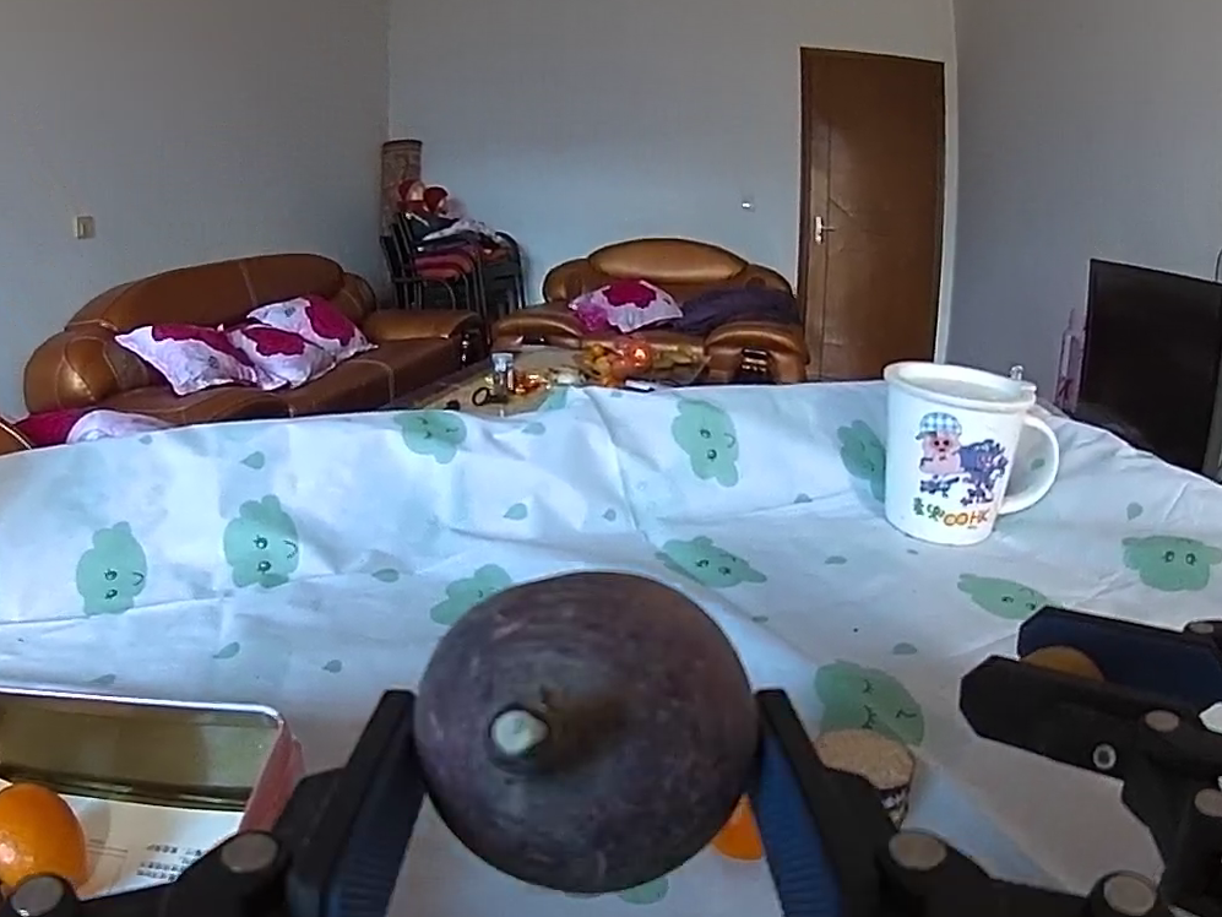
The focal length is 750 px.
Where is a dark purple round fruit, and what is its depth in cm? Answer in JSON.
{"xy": [587, 732], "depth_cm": 8.8}
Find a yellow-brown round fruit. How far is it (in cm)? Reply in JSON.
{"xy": [28, 833], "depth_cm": 16.1}
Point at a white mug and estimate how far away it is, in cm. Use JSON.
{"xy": [961, 434], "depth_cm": 38.9}
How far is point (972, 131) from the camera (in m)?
3.31
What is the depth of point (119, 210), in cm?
240.9
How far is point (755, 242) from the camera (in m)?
4.09
